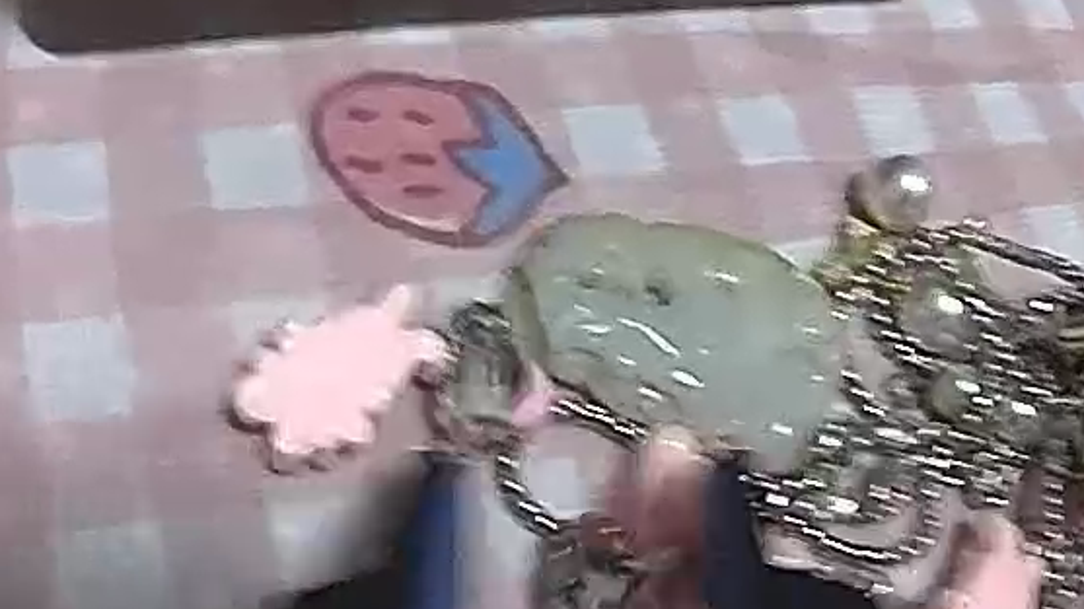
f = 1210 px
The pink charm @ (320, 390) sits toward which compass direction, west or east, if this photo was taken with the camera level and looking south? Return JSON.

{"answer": "east"}

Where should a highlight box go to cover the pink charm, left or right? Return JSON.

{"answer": "left"}

